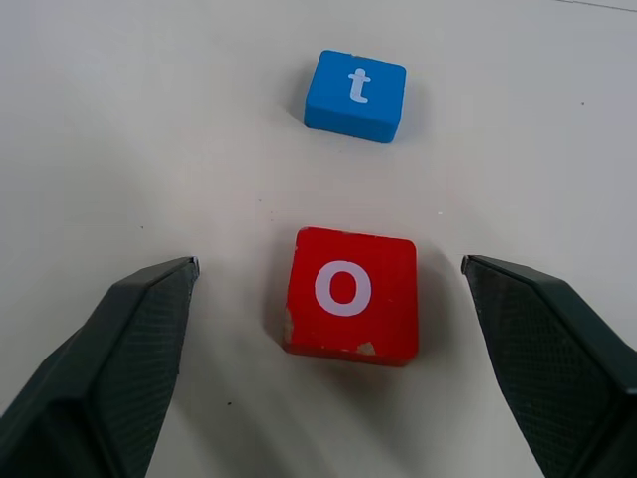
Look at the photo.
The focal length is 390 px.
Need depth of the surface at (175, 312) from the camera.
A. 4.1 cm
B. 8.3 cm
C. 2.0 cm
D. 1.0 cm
B. 8.3 cm

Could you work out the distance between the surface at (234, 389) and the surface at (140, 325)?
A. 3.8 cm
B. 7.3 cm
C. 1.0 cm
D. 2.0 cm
A. 3.8 cm

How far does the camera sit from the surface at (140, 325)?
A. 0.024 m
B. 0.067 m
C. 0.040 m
B. 0.067 m

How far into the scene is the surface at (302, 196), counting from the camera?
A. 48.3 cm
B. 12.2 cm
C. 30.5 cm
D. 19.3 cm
B. 12.2 cm

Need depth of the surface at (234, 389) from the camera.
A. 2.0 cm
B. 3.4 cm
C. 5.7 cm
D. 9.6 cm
D. 9.6 cm

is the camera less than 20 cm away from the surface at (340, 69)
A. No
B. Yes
B. Yes

